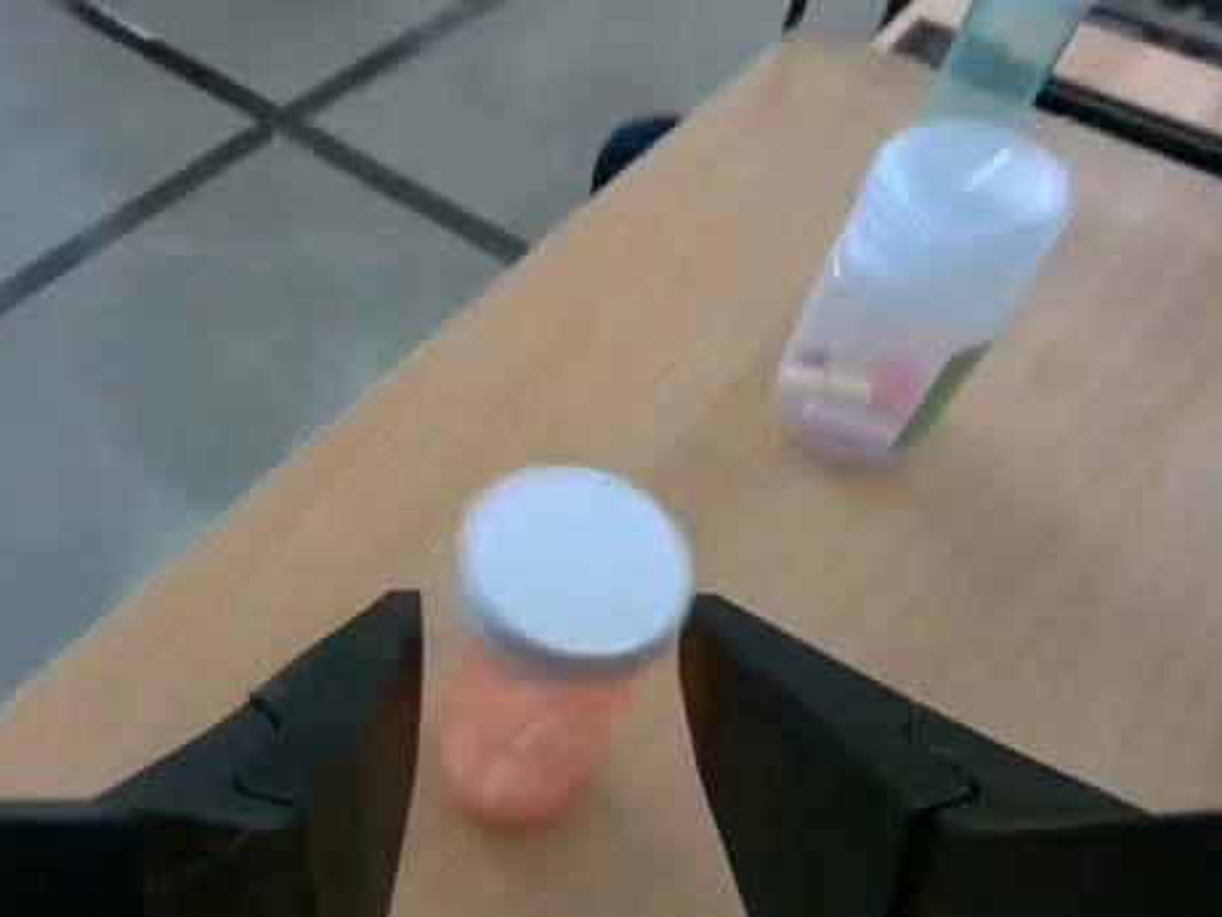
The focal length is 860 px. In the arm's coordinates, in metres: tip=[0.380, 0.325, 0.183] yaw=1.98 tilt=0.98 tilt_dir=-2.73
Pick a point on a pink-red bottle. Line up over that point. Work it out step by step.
Pink-red bottle: at (548, 697)
Where the gripper would land: (568, 636)
Error right in the picture ~ -0.003 m
Error up in the picture ~ -0.010 m
Picture right, in the arm's axes = (cos(yaw), sin(yaw)) = (cos(1.98), sin(1.98)) = (-0.398, 0.917)
Picture up, in the arm's axes = (-sin(yaw), cos(yaw)) = (-0.917, -0.398)
Move = error right * picture right + error up * picture up = -0.003 * (-0.398, 0.917) + (-0.010) * (-0.917, -0.398) = (0.010, 0.001) m
Target = tip + move = (0.380, 0.325) + (0.010, 0.001) = (0.390, 0.326) m
Distance to move = sqrt(0.010**2 + 0.001**2) = 0.010 m
Lined up to begin with (within 0.02 m)? 0.010 < 0.02, so yes
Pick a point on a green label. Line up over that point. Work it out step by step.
Green label: at (941, 397)
Where the gripper would land: (568, 636)
Error right in the picture ~ 0.076 m
Error up in the picture ~ 0.063 m
Picture right, in the arm's axes = (cos(yaw), sin(yaw)) = (cos(1.98), sin(1.98)) = (-0.398, 0.917)
Picture up, in the arm's axes = (-sin(yaw), cos(yaw)) = (-0.917, -0.398)
Move = error right * picture right + error up * picture up = 0.076 * (-0.398, 0.917) + 0.063 * (-0.917, -0.398) = (-0.088, 0.045) m
Target = tip + move = (0.380, 0.325) + (-0.088, 0.045) = (0.292, 0.370) m
Distance to move = sqrt((-0.088)**2 + 0.045**2) = 0.099 m
Lined up to begin with (within 0.02 m)? 0.099 >= 0.02, so no
